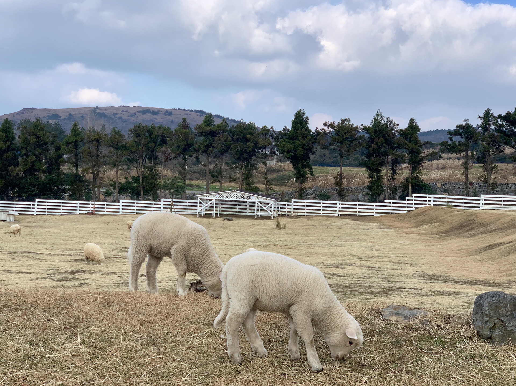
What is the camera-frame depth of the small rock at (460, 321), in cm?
623.4
